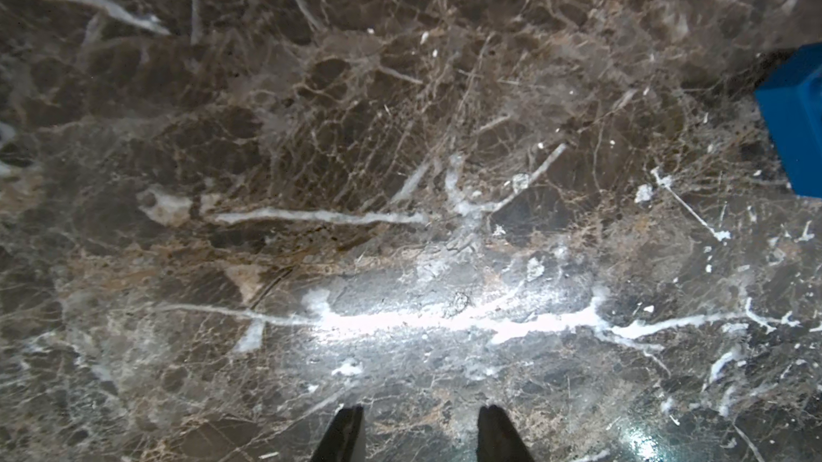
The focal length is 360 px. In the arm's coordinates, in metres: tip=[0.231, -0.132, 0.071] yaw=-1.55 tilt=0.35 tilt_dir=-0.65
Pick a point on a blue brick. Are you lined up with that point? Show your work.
Blue brick: pixel (809, 97)
Where the gripper would land: (387, 316)
Error right in the picture ≈ 0.183 m
Error up in the picture ≈ 0.085 m
Picture right, in the arm's axes = (cos(yaw), sin(yaw)) = (cos(-1.55), sin(-1.55)) = (0.021, -1.000)
Picture up, in the arm's axes = (-sin(yaw), cos(yaw)) = (1.000, 0.021)
Move = error right * picture right + error up * picture up = 0.183 * (0.021, -1.000) + 0.085 * (1.000, 0.021) = (0.089, -0.181) m
New position = tip + move = (0.231, -0.132) + (0.089, -0.181) = (0.320, -0.313) m
Distance to move = sqrt(0.089^2 + (-0.181)^2) = 0.202 m
Lined up (within 0.02 m)? 0.202 >= 0.02, so no
